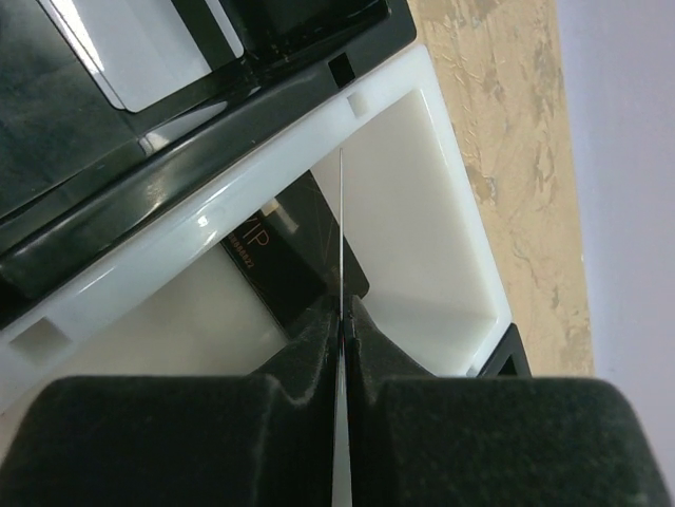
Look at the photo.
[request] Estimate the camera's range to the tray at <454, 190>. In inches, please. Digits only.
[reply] 5.7
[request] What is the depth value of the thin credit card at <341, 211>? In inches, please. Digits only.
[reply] 7.7
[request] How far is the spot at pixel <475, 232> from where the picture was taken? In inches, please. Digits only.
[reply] 6.1
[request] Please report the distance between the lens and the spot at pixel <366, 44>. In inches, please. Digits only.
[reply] 4.4
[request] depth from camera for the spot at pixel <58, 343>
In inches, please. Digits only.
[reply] 2.9
